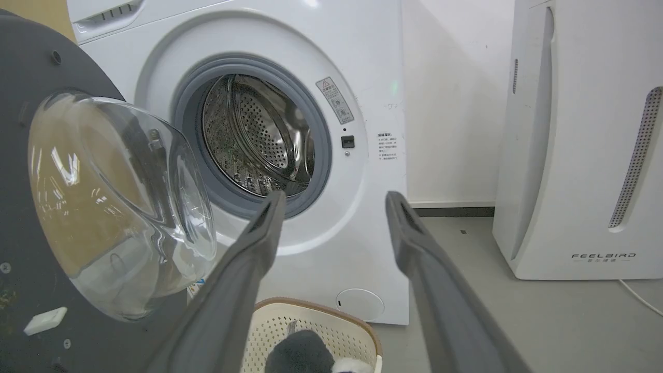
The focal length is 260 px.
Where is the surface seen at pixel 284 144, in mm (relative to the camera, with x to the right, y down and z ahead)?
(-165, -139, 890)

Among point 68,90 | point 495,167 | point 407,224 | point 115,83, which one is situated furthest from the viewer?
point 495,167

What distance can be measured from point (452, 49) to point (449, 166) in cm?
38.2

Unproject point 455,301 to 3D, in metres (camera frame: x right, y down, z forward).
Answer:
(0.031, 0.030, 0.064)

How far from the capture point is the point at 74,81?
280 millimetres

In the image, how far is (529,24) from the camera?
511mm

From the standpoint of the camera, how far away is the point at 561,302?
61.3cm

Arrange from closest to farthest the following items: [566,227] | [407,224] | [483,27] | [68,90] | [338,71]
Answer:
[407,224], [68,90], [338,71], [566,227], [483,27]

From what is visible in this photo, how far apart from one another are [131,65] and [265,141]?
467 millimetres

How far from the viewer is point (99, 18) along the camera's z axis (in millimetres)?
470

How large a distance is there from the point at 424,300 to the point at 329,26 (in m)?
0.40

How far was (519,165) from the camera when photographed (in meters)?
0.62

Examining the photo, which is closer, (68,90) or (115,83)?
(68,90)

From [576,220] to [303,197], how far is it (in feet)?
2.03

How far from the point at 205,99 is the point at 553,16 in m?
0.68

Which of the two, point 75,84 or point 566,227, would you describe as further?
point 566,227

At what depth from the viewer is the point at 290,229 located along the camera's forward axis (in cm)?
56.2

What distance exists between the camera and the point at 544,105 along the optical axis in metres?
0.51

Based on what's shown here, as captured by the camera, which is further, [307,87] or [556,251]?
[556,251]

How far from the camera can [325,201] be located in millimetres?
516

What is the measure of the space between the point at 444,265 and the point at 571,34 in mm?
598

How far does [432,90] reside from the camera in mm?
830

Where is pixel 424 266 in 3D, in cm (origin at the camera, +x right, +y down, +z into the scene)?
(2.8, 2.4, 7.5)
